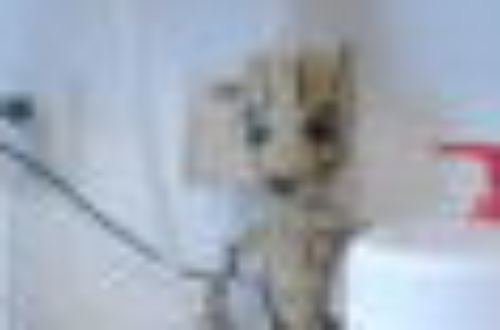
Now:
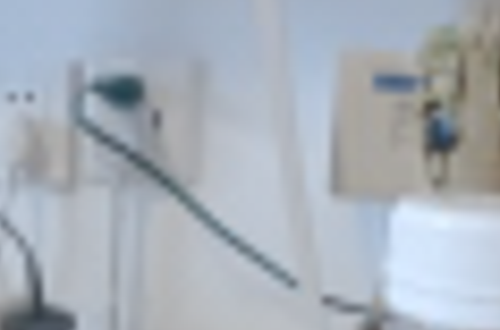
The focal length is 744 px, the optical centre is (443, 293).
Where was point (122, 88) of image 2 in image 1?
[17, 107]
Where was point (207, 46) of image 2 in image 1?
[83, 68]
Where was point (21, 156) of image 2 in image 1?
out of view
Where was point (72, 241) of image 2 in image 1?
out of view
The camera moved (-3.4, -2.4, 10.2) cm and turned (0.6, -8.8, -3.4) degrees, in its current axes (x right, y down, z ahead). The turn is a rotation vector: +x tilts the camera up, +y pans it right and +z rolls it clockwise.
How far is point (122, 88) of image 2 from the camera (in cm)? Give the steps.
In image 1: (17, 107)
Lens distortion: too large to triangulate
Depth ≈ 42.1 cm
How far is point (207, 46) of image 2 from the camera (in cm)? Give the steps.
In image 1: (83, 68)
Lens distortion: too large to triangulate
Depth ≈ 43.1 cm
